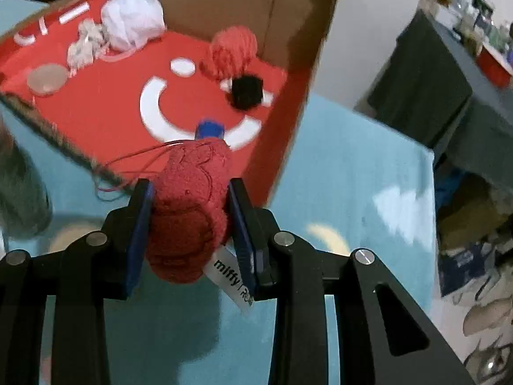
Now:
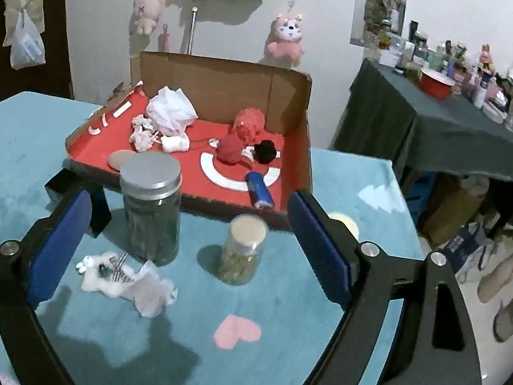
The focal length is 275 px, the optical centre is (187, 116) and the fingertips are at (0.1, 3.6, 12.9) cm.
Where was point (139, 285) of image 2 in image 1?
out of view
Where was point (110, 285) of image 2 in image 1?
out of view
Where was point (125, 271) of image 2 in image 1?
out of view
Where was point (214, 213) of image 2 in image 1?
[111, 175]
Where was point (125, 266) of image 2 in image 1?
out of view
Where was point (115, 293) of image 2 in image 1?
out of view
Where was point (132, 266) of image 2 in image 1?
out of view
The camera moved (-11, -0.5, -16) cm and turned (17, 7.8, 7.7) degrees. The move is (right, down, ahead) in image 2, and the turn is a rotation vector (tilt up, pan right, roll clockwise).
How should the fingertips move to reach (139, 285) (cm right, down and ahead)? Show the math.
In image 1: out of view, so can't triangulate
Depth ~ 24.0 cm
Right of the camera ~ -4.9 cm
Down from the camera ~ 17.3 cm
From the fingertips = (right, down, depth) - fingertips = (-4.9, 17.3, 24.0) - (0.1, 3.6, 12.9) = (-5.0, 13.7, 11.1) cm
Would closing now pinch that exact spot? no
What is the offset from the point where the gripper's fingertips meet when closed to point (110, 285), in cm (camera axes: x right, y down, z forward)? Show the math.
In image 1: out of view, so can't triangulate
Depth ~ 23.8 cm
Right of the camera ~ -8.0 cm
Down from the camera ~ 17.6 cm
From the fingertips = (right, down, depth) - fingertips = (-8.0, 17.6, 23.8) - (0.1, 3.6, 12.9) = (-8.1, 14.0, 10.9) cm
Would closing now pinch that exact spot? no
